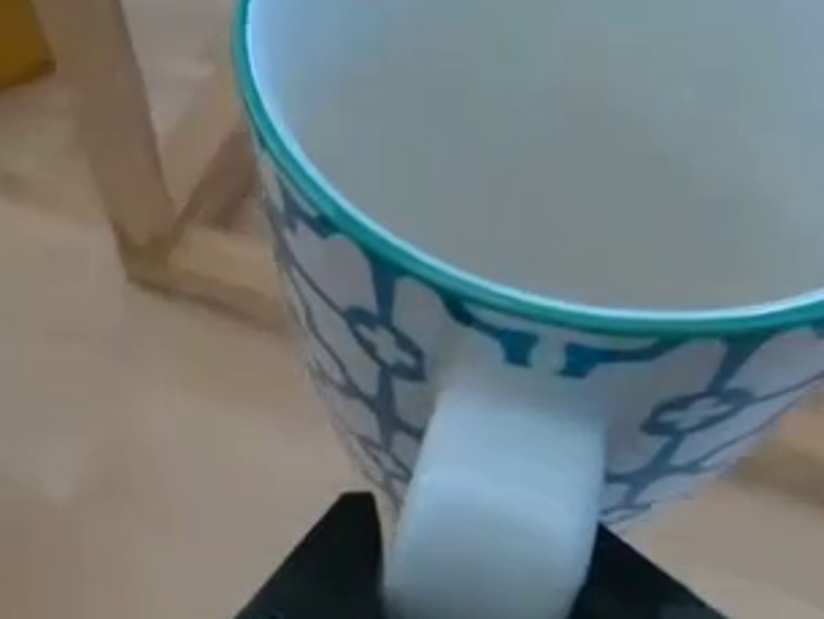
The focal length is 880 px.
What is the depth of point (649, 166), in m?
0.12
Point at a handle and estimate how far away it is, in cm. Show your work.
Pixel: (501, 506)
Edges: (407, 499), (587, 557)
Size in pixels = √((587 − 407)² + (557 − 499)²) = 189 px
Actual size ≈ 1.7 cm
Distance from the camera = focal length × actual size / size in pixels = 880 × 1.7 / 189 = 7.9 cm
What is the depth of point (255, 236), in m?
0.30
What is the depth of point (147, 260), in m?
0.29
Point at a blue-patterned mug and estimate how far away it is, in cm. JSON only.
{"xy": [647, 114], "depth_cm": 12.2}
